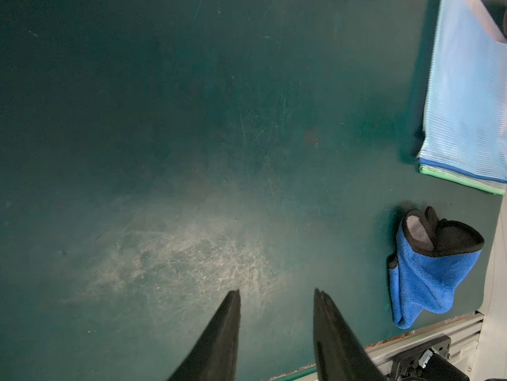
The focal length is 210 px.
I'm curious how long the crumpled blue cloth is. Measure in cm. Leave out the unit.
17.7
